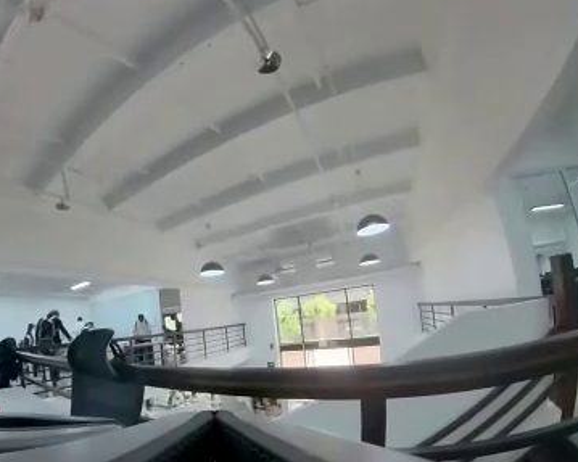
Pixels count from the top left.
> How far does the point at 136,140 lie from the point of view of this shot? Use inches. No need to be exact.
113 inches
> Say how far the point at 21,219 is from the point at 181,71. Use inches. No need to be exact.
127 inches
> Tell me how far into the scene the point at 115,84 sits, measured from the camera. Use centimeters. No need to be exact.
200 centimeters
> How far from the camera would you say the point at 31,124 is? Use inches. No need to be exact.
69 inches
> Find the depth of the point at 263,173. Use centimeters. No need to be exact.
439 centimeters
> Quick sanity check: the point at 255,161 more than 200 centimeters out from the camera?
yes
